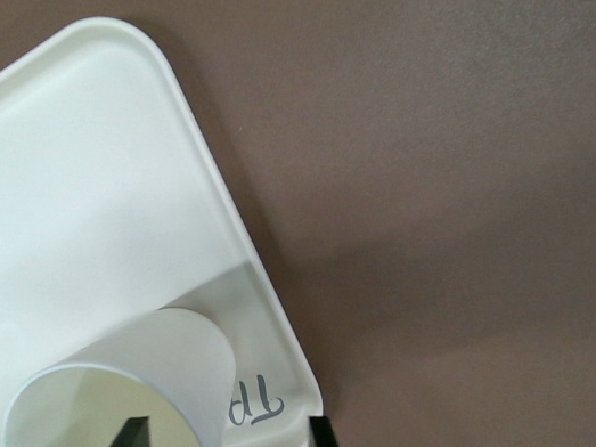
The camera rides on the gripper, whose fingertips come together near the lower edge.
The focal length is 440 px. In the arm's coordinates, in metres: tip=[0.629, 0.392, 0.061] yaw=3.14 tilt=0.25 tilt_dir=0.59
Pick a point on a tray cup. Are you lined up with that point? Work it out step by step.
Tray cup: at (168, 360)
Spot straight below the gripper: (227, 436)
Offset right in the picture: about -0.019 m
Offset up in the picture: about 0.031 m
Picture right, in the arm's axes = (cos(yaw), sin(yaw)) = (cos(3.14), sin(3.14)) = (-1.000, 0.002)
Picture up, in the arm's axes = (-sin(yaw), cos(yaw)) = (-0.002, -1.000)
Move = offset right * picture right + offset up * picture up = -0.019 * (-1.000, 0.002) + 0.031 * (-0.002, -1.000) = (0.019, -0.031) m
Target = tip + move = (0.629, 0.392) + (0.019, -0.031) = (0.648, 0.361) m
Length of the move = sqrt(0.019^2 + (-0.031)^2) = 0.036 m
Lined up (within 0.02 m)? 0.036 >= 0.02, so no
